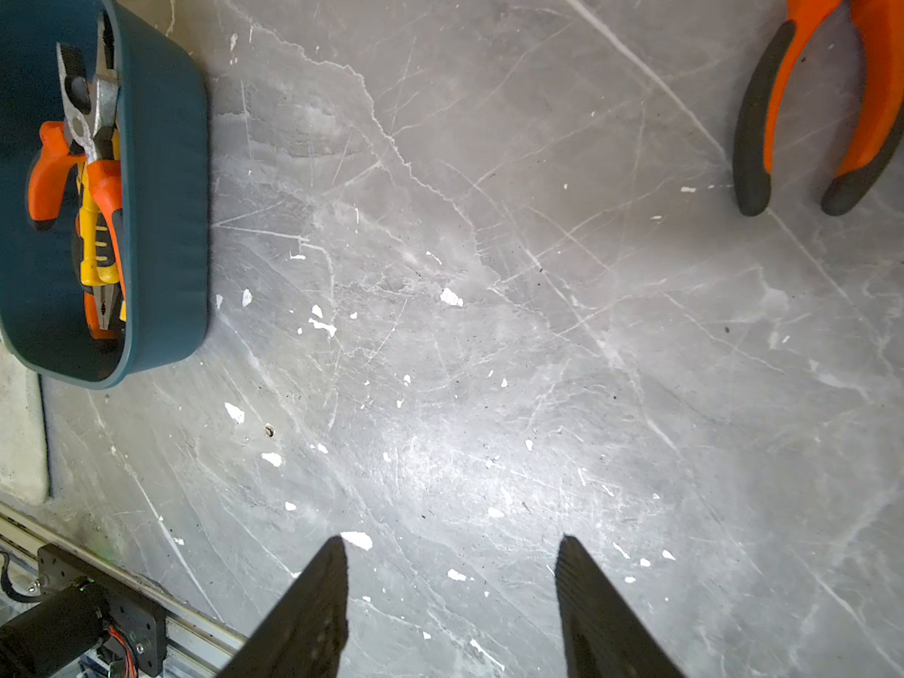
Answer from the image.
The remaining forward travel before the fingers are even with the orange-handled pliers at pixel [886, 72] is 11.5 cm.
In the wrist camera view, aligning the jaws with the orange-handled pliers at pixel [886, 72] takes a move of 17.1 cm to the right and 10.9 cm up.
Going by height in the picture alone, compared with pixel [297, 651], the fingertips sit higher.
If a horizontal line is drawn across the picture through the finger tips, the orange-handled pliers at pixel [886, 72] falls above it.
